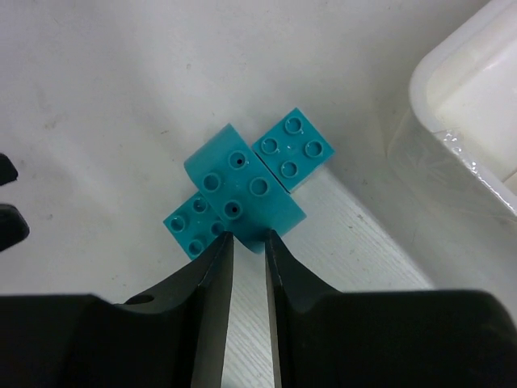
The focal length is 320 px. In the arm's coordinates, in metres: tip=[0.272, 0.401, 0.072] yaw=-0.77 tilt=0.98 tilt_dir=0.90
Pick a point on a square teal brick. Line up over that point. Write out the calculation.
Square teal brick: pixel (293, 149)
Spot straight below the gripper: (248, 237)
Gap right in the picture: about 0.020 m
Gap up in the picture: about 0.044 m
Picture right, in the arm's axes = (cos(yaw), sin(yaw)) = (cos(-0.77), sin(-0.77)) = (0.718, -0.696)
Picture up, in the arm's axes = (-sin(yaw), cos(yaw)) = (0.696, 0.718)
Move = gap right * picture right + gap up * picture up = 0.020 * (0.718, -0.696) + 0.044 * (0.696, 0.718) = (0.045, 0.018) m
New position = tip + move = (0.272, 0.401) + (0.045, 0.018) = (0.317, 0.419) m
Length of the move = sqrt(0.045^2 + 0.018^2) = 0.048 m
Lined up before the move (within 0.02 m)? 0.048 >= 0.02, so no
